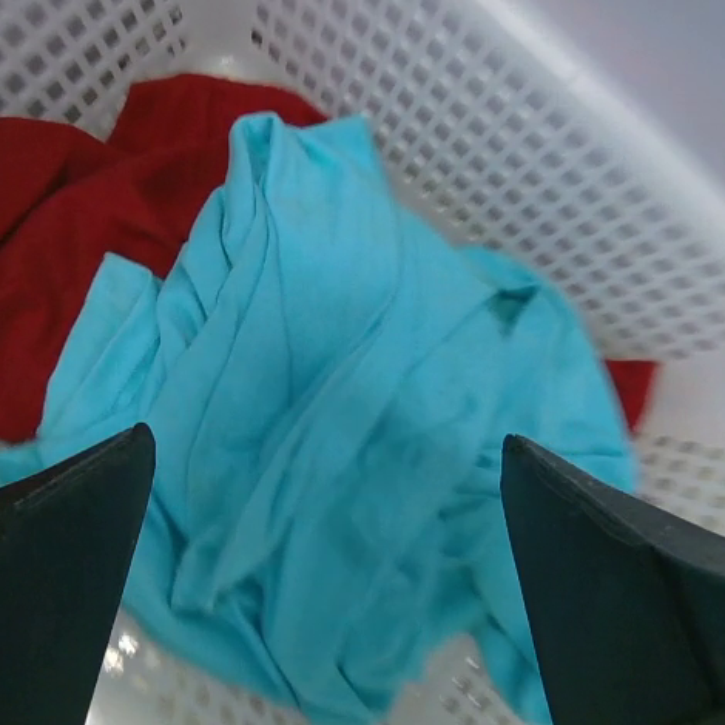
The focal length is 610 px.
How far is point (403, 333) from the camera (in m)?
0.24
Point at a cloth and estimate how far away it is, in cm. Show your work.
Location: (329, 369)
Edge pixels: (180, 655), (523, 268)
Span in the image = sqrt((523 - 180)**2 + (655 - 268)**2) = 517 px
True span ~ 21.2 cm
Distance = focal length * true span / span in the image = 610 * 21.2 / 517 = 25.0 cm
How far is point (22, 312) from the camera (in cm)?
20.4
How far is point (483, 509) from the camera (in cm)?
24.9
